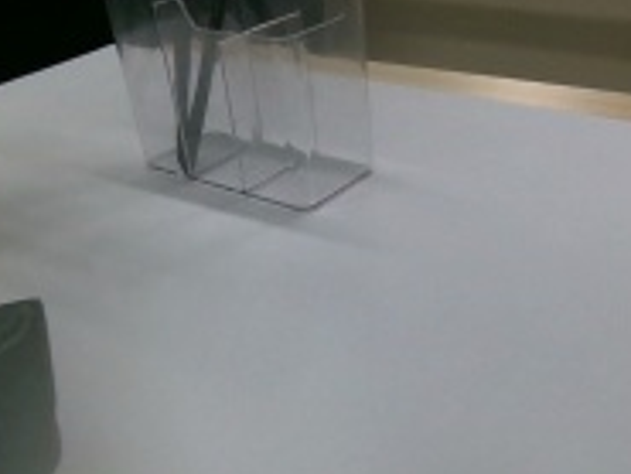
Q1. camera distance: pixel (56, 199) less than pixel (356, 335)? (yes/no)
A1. No

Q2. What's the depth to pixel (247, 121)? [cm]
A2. 36

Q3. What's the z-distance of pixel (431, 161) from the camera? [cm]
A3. 40

